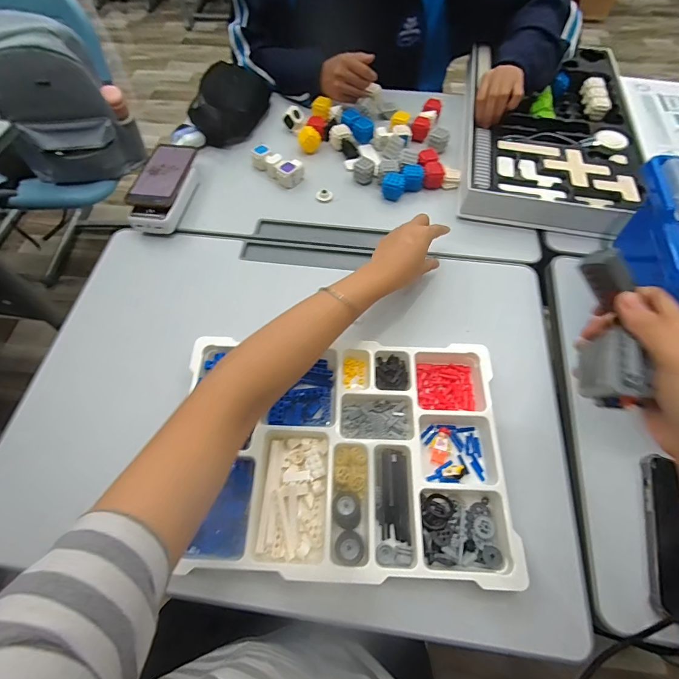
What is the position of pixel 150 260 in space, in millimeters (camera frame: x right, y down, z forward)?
(-314, -127, 584)

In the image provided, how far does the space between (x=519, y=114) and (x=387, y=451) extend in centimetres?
69.3

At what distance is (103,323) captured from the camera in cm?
54.6

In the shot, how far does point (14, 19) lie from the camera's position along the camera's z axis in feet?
2.489

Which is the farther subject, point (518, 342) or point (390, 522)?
point (518, 342)

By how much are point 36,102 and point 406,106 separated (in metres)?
0.894

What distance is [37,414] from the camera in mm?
475

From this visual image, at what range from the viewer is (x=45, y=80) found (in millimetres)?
851

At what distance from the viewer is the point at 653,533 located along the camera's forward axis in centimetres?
37.6

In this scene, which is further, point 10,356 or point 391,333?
point 10,356

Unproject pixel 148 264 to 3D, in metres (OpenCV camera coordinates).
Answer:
(-0.316, -0.121, 0.584)

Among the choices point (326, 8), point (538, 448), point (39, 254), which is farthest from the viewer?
point (39, 254)

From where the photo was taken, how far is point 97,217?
147.4cm

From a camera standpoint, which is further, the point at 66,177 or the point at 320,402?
the point at 66,177

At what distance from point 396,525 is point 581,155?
67.7 centimetres

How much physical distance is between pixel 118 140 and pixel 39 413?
2.898ft

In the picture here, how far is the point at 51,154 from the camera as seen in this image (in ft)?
3.212

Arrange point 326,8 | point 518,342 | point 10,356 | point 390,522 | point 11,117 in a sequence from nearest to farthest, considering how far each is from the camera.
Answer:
point 390,522, point 518,342, point 326,8, point 11,117, point 10,356

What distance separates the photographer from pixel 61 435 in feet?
1.685

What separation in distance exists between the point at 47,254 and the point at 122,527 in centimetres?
162.5

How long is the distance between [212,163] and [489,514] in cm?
70.9

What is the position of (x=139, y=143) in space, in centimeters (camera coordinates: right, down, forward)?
(-60.7, -59.0, 108.7)

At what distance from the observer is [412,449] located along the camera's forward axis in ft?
1.312
